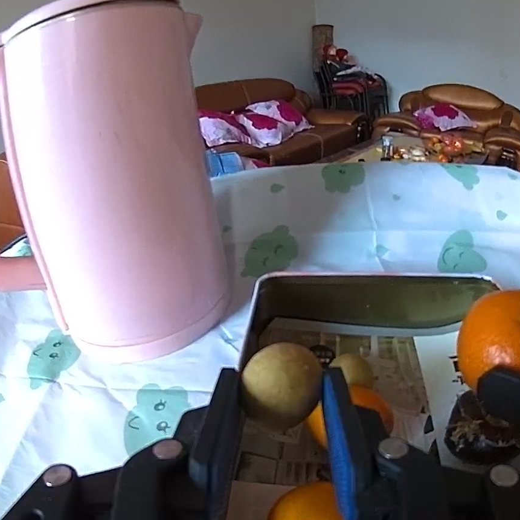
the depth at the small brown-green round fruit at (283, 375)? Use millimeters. 109 millimeters.
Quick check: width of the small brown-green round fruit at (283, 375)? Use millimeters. 24 millimeters.
